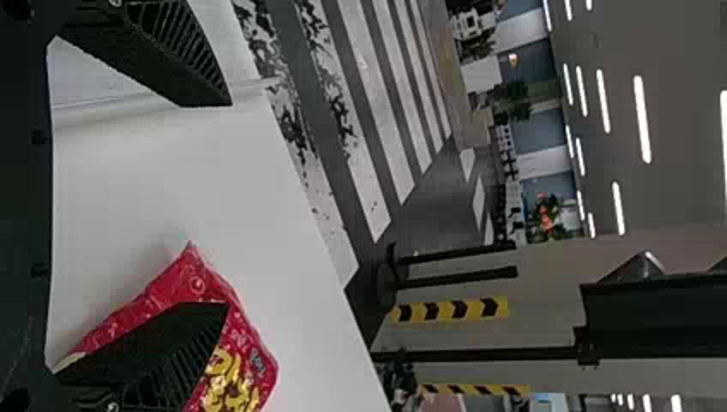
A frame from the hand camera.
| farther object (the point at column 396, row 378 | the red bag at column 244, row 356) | The point at column 396, row 378 |
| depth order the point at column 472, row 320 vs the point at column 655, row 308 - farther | The point at column 472, row 320 |
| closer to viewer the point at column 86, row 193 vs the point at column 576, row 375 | The point at column 86, row 193 |
